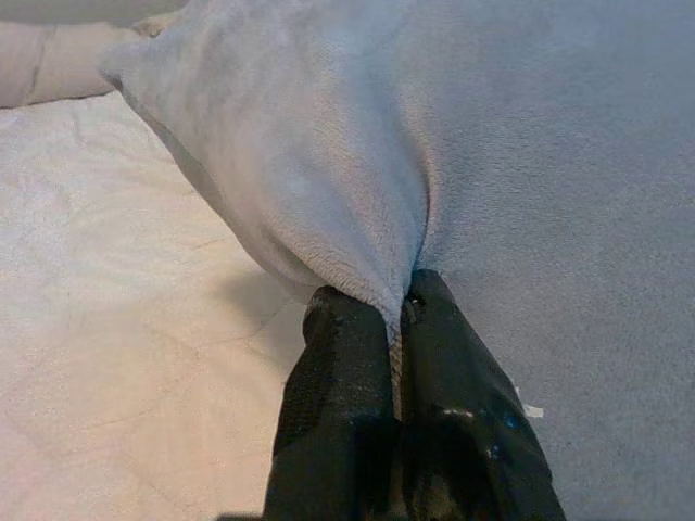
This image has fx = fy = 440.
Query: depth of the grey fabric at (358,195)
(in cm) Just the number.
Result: 9.3
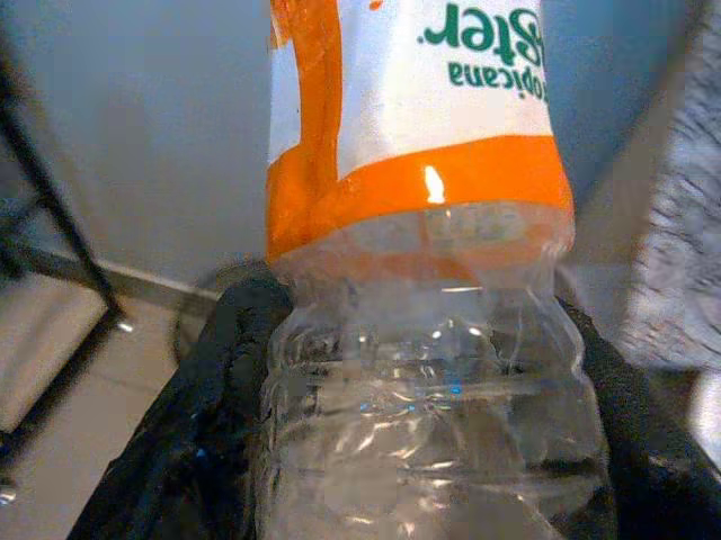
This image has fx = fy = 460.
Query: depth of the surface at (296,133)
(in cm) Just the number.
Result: 7.2
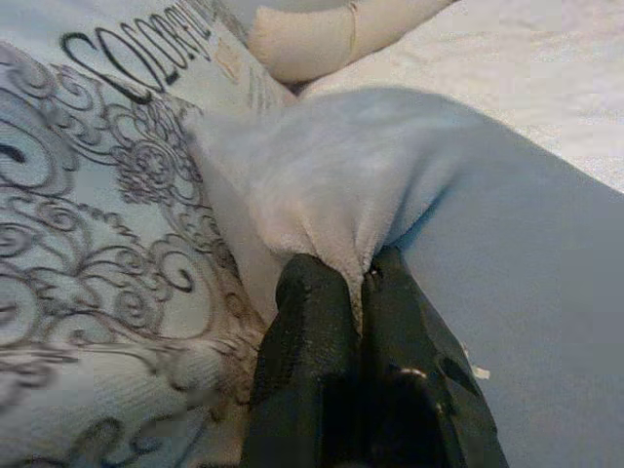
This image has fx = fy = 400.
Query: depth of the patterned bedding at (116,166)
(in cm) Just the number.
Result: 18.9
